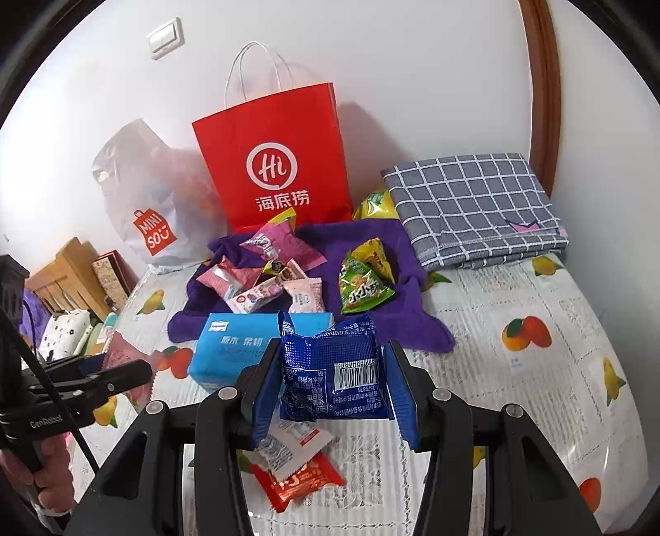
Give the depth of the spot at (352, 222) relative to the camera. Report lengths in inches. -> About 16.8in.
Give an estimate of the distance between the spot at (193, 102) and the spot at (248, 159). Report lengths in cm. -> I get 24.3cm.
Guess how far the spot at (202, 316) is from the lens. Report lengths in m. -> Estimated at 0.314m.
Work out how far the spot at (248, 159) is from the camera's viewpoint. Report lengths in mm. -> About 356mm.
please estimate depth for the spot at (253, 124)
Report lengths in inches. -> Roughly 12.4in.
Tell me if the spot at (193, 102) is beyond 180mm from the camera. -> yep
